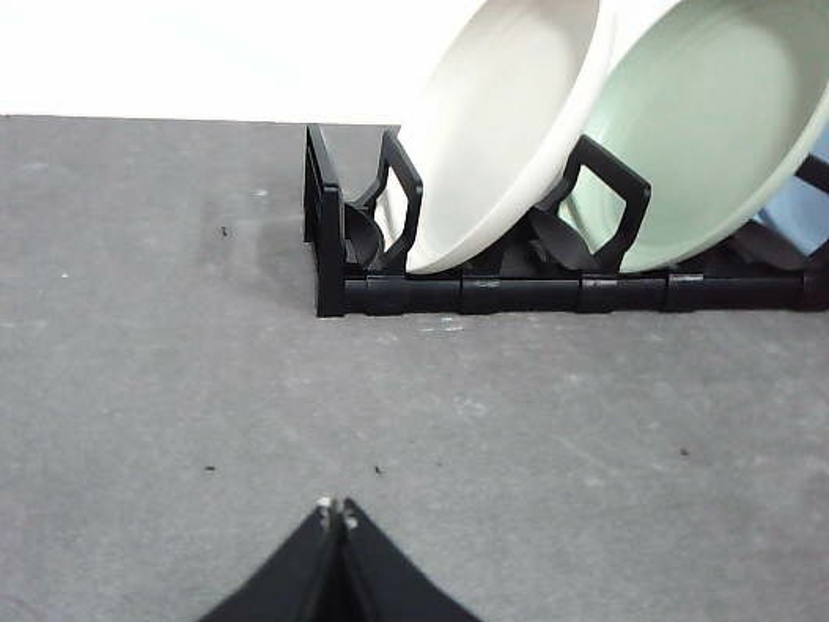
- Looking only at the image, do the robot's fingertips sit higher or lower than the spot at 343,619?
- The robot's fingertips are higher in the image.
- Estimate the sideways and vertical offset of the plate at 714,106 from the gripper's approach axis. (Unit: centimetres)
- You'd move 23.6 centimetres right and 7.4 centimetres up.
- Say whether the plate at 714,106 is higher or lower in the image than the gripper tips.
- The plate at 714,106 is higher in the image.
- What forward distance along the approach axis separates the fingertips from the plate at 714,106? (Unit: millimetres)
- Close to 365 millimetres.
